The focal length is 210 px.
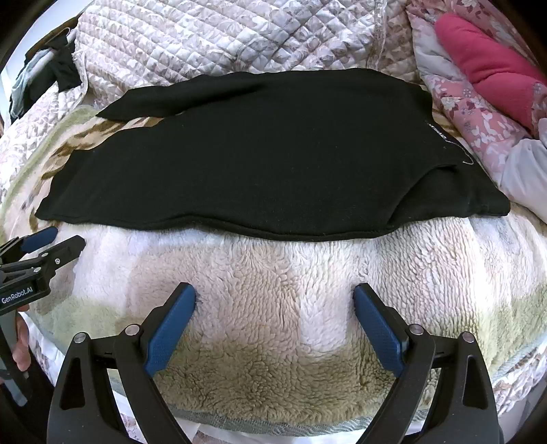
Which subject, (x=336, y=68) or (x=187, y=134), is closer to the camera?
(x=187, y=134)

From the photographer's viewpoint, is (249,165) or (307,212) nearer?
(307,212)

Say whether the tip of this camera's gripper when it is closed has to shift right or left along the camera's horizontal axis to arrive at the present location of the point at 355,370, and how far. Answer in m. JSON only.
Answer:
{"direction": "right", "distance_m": 0.039}

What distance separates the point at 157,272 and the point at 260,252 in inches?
2.60

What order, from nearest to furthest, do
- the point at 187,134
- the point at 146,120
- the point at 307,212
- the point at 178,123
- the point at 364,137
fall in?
the point at 307,212, the point at 364,137, the point at 187,134, the point at 178,123, the point at 146,120

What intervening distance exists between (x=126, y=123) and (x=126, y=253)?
0.331 metres

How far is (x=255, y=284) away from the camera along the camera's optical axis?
10.6cm

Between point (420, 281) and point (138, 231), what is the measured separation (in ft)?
0.606

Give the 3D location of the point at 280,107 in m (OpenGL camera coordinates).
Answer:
(0.008, 0.119, -0.181)

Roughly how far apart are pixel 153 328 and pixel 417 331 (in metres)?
0.104

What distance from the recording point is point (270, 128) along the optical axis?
163 mm

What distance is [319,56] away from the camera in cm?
30.6

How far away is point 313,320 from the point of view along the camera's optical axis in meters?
0.094

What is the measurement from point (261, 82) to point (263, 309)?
0.796 feet

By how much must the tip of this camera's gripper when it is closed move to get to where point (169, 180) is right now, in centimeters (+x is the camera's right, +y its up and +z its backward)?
(-8.0, 7.3, -1.5)

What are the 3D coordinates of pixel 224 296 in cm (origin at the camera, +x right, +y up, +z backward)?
(-2.5, -3.6, -10.4)

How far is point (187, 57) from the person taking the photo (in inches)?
12.34

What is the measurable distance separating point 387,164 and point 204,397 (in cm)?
17.2

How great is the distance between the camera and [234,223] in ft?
0.374

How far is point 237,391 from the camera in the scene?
0.077 metres

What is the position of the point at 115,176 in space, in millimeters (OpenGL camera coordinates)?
(-159, 52, -164)

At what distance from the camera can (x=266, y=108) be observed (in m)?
0.184

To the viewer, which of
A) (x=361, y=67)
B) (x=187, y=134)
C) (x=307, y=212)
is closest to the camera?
(x=307, y=212)

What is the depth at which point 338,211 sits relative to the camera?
0.360 ft

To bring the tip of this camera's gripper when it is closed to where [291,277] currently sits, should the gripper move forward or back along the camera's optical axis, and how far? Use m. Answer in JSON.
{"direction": "back", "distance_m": 0.023}

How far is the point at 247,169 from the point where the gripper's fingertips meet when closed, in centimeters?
7.9

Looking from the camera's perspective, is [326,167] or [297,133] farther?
[297,133]
